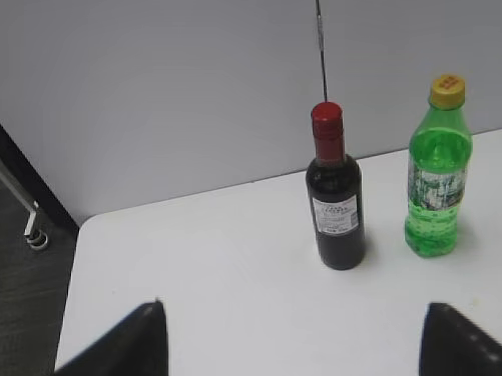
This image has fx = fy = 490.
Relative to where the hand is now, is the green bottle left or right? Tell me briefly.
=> From what I can see, right.
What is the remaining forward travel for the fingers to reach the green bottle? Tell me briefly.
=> Something like 364 mm.
